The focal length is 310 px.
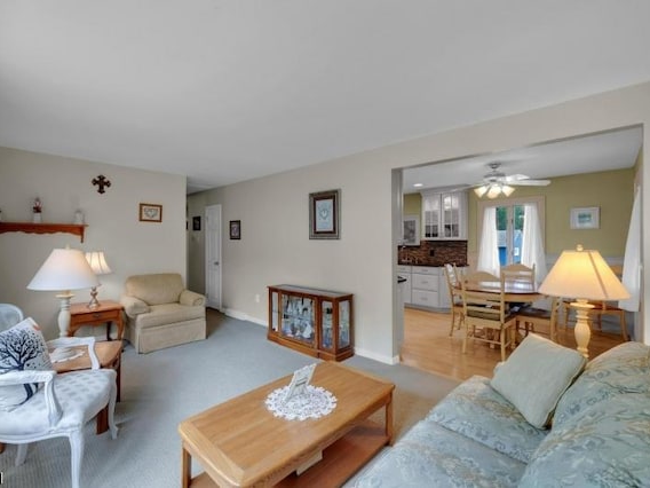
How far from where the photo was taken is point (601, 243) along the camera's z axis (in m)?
4.94

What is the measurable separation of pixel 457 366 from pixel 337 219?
82.1 inches

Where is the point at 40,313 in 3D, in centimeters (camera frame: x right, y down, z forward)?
(-336, 82, 351)

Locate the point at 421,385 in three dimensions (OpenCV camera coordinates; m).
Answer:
(0.88, 1.30, 2.92)

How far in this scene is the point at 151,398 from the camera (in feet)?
8.33

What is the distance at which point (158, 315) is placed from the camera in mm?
3665

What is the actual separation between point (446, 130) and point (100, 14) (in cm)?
267

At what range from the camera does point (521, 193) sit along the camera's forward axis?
18.5 feet

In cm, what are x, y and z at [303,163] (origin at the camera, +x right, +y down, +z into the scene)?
(-29, -107, 415)

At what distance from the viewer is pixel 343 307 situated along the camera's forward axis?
367 cm

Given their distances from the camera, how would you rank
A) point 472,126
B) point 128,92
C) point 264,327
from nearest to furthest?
point 128,92
point 472,126
point 264,327

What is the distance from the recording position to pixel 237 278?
5.35m

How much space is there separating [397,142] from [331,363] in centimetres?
230

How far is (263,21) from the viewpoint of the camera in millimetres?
1452

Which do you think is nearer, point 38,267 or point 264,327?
point 38,267

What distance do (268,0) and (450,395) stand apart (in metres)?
2.19

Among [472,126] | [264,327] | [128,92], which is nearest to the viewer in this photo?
[128,92]

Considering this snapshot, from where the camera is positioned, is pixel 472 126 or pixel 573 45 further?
pixel 472 126

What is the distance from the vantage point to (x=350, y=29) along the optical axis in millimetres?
1536

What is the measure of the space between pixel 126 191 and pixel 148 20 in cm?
334

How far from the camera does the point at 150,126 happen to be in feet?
8.99

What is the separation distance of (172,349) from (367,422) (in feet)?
8.55

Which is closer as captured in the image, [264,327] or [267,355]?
[267,355]
